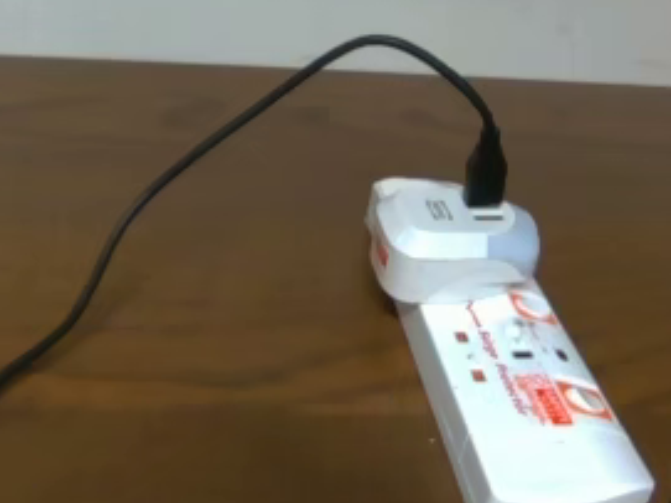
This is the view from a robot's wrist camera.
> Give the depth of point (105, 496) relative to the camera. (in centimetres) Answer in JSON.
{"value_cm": 28.2}
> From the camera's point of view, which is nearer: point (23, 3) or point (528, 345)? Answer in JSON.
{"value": "point (528, 345)"}
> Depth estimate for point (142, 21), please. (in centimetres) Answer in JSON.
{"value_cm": 57.6}
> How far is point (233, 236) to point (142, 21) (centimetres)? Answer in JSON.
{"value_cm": 23.9}
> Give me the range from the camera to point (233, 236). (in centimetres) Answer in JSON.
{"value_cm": 42.4}
